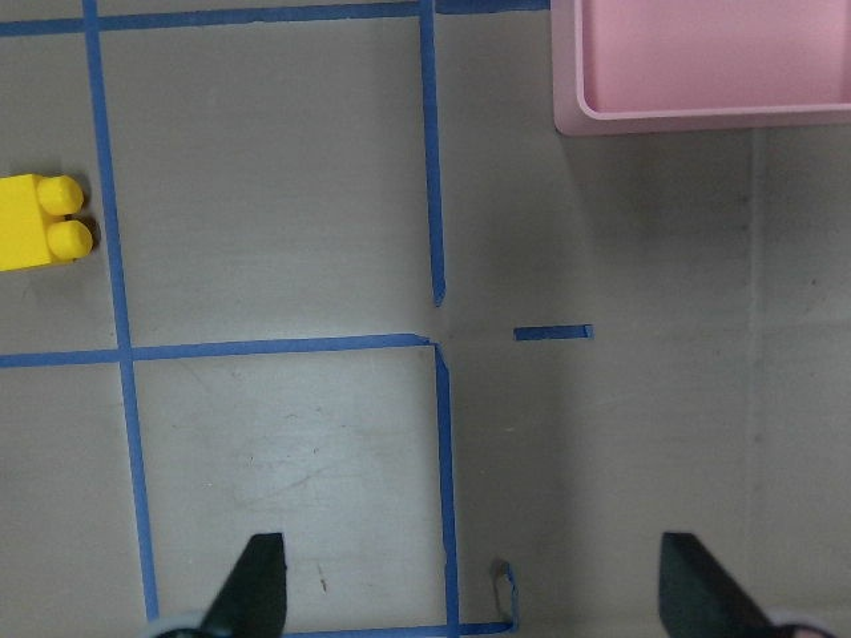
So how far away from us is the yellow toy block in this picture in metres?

0.427

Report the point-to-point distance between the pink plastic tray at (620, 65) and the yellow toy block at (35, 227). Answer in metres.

0.431

